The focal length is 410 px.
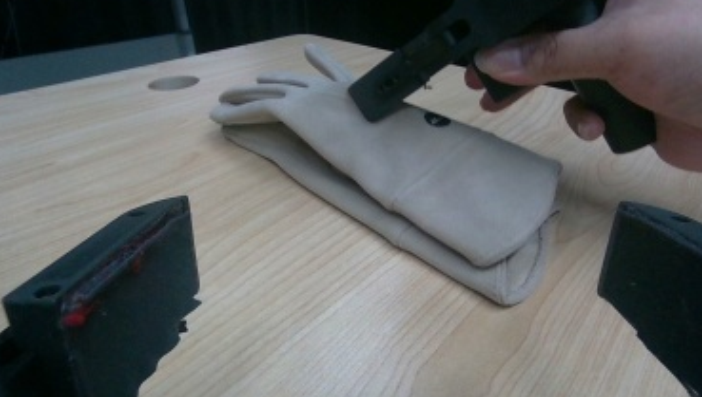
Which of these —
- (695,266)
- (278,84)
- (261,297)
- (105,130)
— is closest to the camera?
(695,266)

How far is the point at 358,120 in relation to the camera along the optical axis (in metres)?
0.234

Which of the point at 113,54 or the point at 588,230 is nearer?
the point at 588,230

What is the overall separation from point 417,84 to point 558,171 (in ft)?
0.275

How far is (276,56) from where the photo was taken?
515 mm

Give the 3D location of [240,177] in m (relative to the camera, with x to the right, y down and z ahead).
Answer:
(-0.070, -0.013, 0.264)

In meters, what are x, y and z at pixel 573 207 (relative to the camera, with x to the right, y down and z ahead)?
(0.127, 0.005, 0.232)

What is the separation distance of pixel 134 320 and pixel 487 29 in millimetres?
165

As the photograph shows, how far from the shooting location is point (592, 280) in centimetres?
18.4

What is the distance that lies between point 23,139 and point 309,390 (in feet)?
1.019

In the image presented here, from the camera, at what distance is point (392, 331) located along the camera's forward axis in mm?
162

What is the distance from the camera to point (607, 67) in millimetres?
169

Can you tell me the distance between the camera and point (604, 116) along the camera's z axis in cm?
19.5

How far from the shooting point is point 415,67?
19.8cm

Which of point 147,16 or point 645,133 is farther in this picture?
point 147,16

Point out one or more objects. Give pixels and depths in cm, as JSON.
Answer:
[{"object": "top glove", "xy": [432, 166], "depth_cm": 21.1}]

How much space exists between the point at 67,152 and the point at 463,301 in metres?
0.286

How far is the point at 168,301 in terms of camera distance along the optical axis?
0.263ft
